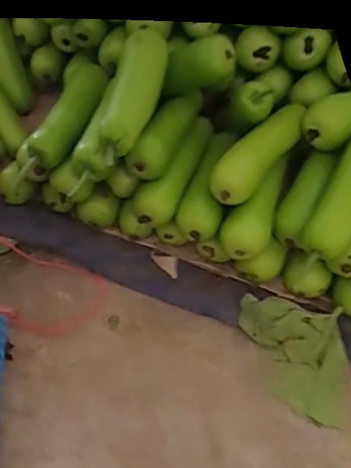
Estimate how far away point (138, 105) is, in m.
0.632
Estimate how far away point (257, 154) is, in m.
0.666
